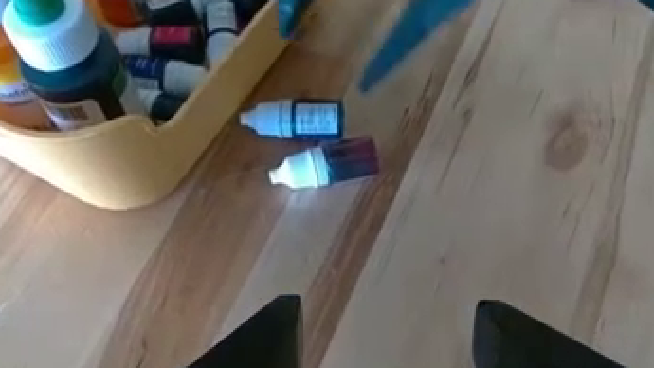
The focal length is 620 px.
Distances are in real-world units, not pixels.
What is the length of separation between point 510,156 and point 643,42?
11.2cm

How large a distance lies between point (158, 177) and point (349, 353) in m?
0.111

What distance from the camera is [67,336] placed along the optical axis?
25.8 cm

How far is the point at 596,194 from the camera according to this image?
28.6cm

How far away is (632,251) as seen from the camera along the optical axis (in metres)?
0.270

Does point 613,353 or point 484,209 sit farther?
point 484,209

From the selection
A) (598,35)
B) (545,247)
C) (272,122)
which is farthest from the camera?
(598,35)

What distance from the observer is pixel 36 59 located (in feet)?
0.711

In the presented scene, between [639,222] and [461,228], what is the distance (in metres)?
0.083

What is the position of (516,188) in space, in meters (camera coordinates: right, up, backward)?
(0.090, -0.002, -0.289)

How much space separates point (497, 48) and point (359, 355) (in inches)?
7.28

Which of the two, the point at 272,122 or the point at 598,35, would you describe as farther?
the point at 598,35

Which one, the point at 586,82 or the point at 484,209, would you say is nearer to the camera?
the point at 484,209

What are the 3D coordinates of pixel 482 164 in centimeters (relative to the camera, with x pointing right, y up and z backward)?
(7.5, 0.9, -29.6)

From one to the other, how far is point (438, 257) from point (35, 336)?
0.177 metres

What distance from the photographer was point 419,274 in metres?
0.268

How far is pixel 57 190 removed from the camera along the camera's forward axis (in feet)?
0.971

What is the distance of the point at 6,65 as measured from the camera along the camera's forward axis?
0.780 ft

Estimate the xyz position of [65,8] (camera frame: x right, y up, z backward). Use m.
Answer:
(-0.089, 0.059, -0.215)

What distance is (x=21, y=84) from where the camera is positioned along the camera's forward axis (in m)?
0.245

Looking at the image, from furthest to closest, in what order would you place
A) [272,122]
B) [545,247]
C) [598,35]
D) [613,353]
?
1. [598,35]
2. [272,122]
3. [545,247]
4. [613,353]

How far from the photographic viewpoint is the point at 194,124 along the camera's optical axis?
266 millimetres

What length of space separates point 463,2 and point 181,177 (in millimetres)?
156
